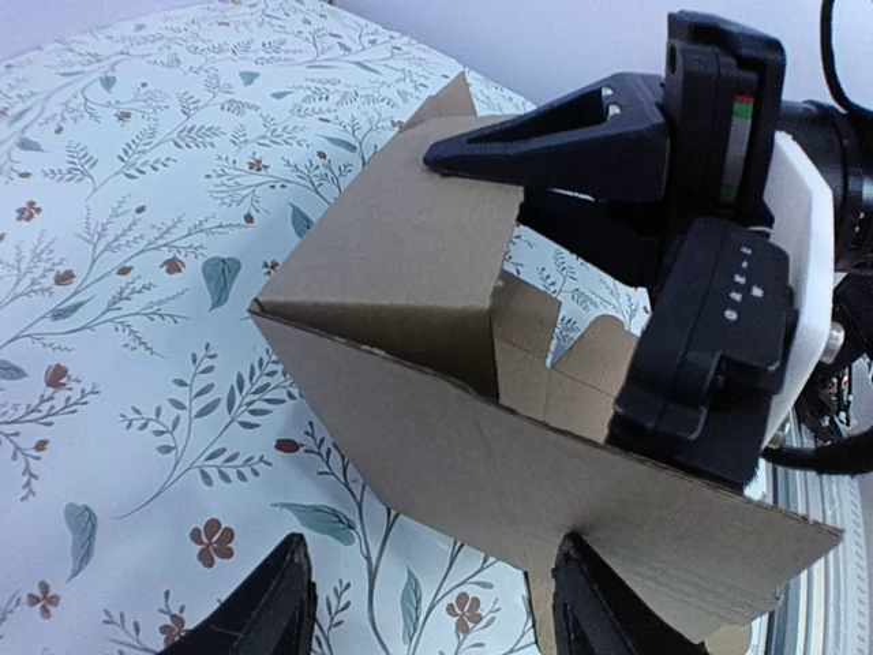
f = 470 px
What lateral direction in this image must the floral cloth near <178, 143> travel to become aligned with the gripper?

Right

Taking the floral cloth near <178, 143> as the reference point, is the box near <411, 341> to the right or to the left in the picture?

Right

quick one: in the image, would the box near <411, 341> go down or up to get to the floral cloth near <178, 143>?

Up

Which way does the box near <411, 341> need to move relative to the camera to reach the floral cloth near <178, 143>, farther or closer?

Farther

